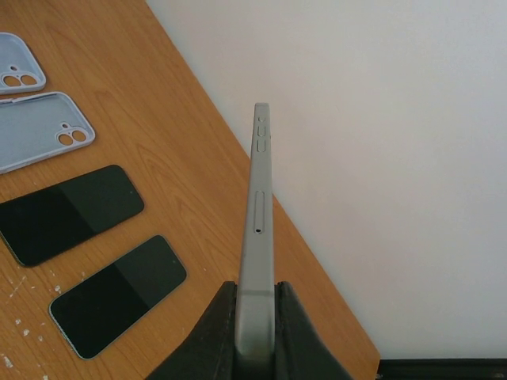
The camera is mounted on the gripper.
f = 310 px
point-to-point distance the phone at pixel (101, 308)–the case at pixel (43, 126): 22.1 centimetres.
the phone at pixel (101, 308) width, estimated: 6.9 centimetres.
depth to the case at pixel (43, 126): 36.1 centimetres.
